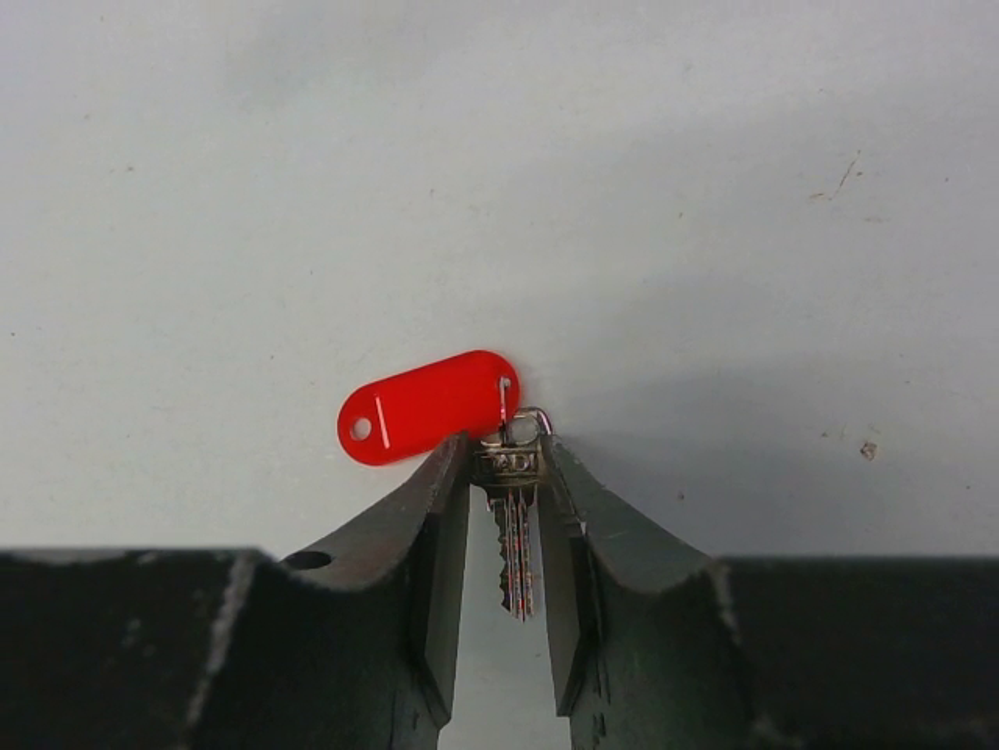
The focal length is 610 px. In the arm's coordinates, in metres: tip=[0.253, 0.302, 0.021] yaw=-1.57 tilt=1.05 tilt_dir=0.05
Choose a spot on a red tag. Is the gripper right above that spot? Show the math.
Red tag: at (397, 417)
Where the gripper would land: (503, 448)
Gap right in the picture ≈ -0.028 m
Gap up in the picture ≈ 0.008 m
Picture right, in the arm's axes = (cos(yaw), sin(yaw)) = (cos(-1.57), sin(-1.57)) = (0.001, -1.000)
Picture up, in the arm's axes = (-sin(yaw), cos(yaw)) = (1.000, 0.001)
Move = gap right * picture right + gap up * picture up = -0.028 * (0.001, -1.000) + 0.008 * (1.000, 0.001) = (0.008, 0.028) m
Goal = tip + move = (0.253, 0.302) + (0.008, 0.028) = (0.261, 0.330) m
Distance to move = sqrt(0.008^2 + 0.028^2) = 0.029 m
Lined up (within 0.02 m)? 0.029 >= 0.02, so no
